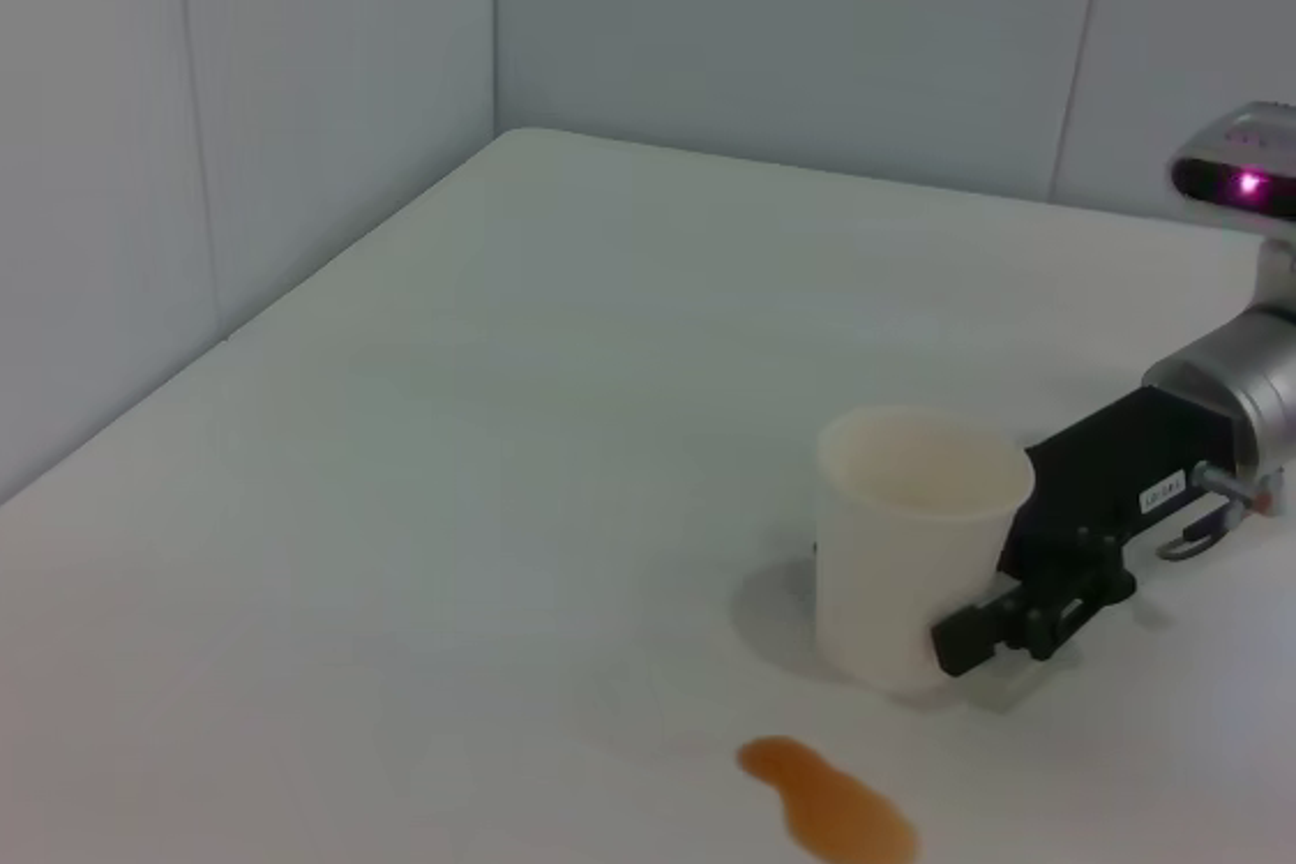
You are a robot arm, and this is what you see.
how big is the white paper cup at column 923, row 489 lengthwise
In inches, please.
It measures roughly 3.8 inches.
Does the white paper cup at column 923, row 489 surpass 4 inches in width?
no
